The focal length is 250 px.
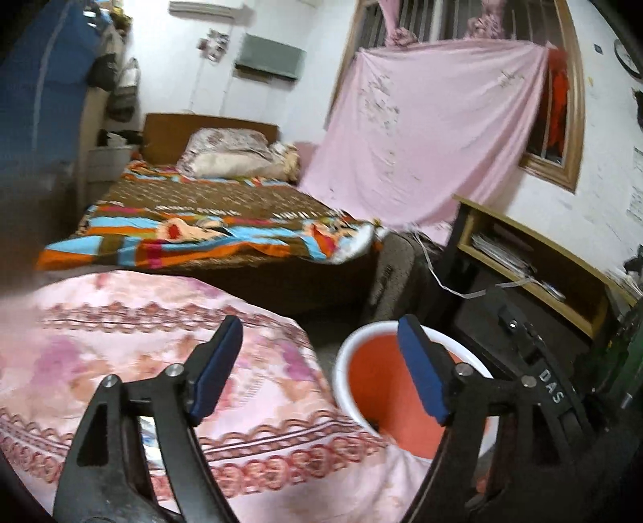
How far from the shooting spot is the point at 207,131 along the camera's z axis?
183.9 cm

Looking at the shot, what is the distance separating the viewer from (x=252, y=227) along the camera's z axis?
91.7 cm

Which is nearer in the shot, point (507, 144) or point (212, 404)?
point (212, 404)

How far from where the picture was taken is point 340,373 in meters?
0.280

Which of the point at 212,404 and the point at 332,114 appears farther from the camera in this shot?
the point at 332,114

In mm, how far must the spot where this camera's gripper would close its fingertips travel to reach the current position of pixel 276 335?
156

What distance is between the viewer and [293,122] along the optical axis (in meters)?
2.214

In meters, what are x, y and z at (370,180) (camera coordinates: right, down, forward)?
(0.317, -0.456, 1.403)

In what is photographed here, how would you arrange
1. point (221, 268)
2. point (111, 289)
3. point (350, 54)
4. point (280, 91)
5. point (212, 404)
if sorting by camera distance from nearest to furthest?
point (212, 404) < point (111, 289) < point (221, 268) < point (350, 54) < point (280, 91)

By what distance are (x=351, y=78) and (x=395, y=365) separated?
188.2 cm

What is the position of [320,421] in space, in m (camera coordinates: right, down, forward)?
(0.002, 0.131, 0.165)

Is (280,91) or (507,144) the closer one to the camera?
(507,144)

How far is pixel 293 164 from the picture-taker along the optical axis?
2.078m

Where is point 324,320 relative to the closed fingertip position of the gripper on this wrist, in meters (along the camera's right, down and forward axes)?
(0.030, 0.222, 0.839)

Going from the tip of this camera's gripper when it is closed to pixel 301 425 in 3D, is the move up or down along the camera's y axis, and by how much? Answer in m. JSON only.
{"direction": "down", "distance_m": 0.095}

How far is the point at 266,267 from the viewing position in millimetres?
689

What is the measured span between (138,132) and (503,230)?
267.9 centimetres

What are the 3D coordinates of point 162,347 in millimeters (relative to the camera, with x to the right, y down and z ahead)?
(-154, 90, 199)

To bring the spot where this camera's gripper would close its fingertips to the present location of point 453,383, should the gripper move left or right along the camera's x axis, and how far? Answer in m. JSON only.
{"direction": "right", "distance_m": 0.047}

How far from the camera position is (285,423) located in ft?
0.520

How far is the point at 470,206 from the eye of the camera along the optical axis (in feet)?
1.937

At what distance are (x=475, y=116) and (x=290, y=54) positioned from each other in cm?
214.8

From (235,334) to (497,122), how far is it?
3.930ft

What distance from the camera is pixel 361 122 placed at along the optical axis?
1.441 meters

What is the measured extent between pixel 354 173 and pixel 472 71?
0.976 metres

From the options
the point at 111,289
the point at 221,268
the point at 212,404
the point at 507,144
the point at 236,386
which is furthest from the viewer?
the point at 507,144

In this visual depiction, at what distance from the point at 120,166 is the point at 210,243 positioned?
1.645 meters
